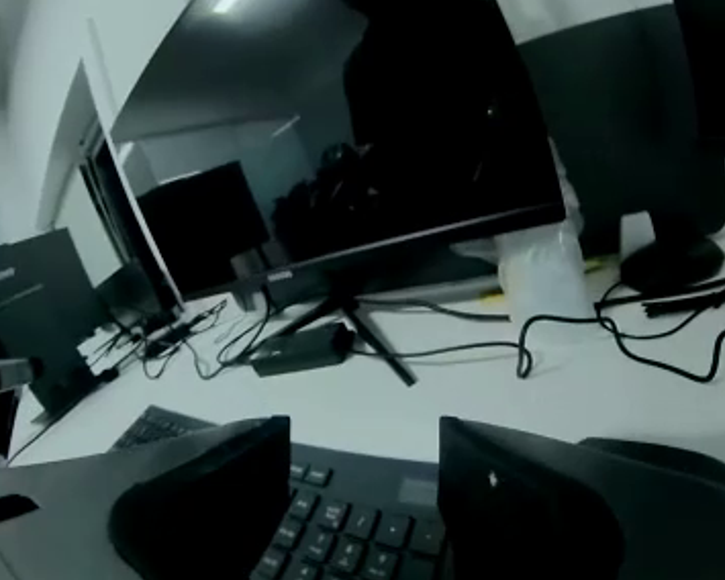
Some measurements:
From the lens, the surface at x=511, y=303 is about 0.27 m away.
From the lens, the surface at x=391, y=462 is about 0.18 m away.
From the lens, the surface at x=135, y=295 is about 0.92 m away.
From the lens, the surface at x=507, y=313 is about 0.30 m away.
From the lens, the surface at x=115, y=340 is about 0.97 m away.
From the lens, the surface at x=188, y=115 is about 0.32 m away.
